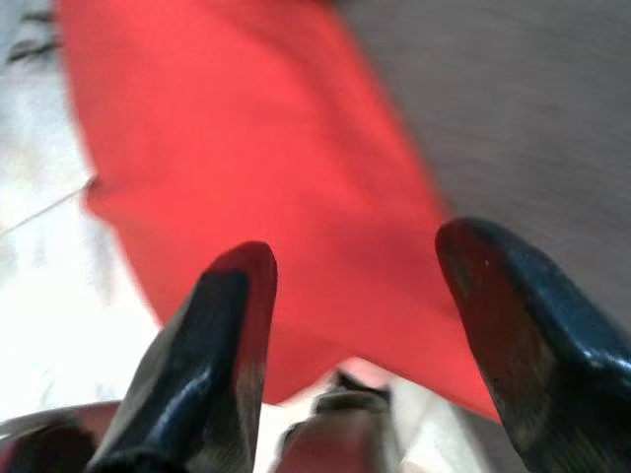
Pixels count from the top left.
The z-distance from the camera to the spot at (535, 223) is 7.9 inches.
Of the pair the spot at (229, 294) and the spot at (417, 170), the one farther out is the spot at (417, 170).
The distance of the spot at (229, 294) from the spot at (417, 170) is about 6.6 inches.
